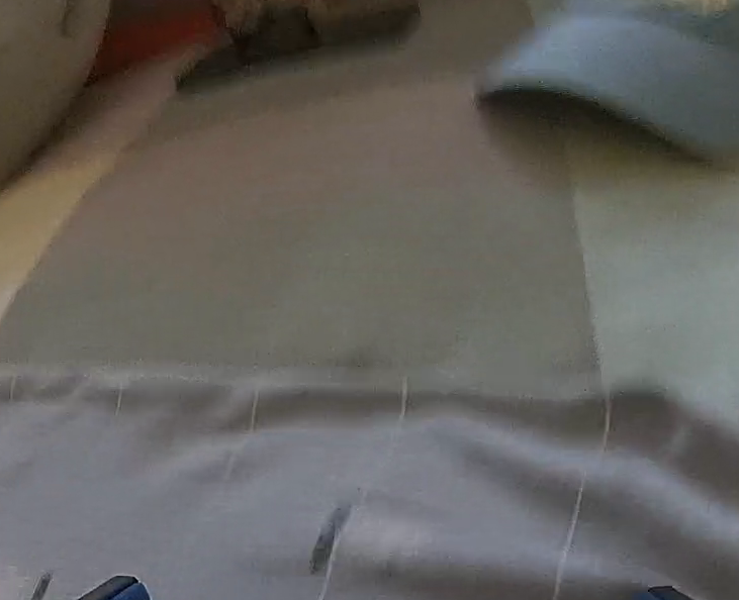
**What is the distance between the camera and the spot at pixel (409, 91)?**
Looks like 38.0 centimeters.

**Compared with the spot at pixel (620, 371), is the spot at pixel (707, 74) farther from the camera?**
yes

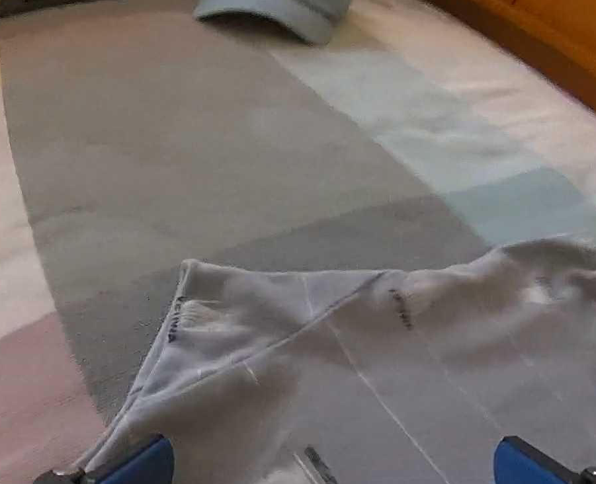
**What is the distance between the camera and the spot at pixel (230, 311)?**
Looks like 19.6 centimeters.

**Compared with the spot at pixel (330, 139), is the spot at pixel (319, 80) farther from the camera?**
yes

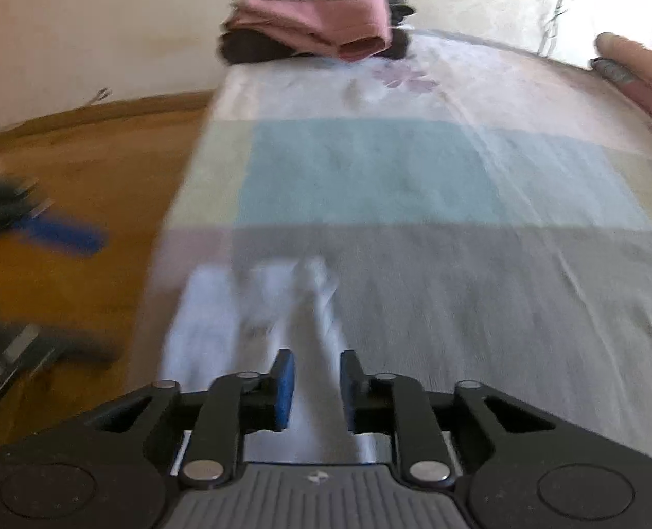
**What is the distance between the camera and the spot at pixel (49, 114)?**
Looks like 127.2 centimeters.

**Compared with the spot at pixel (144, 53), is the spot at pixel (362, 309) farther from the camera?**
no

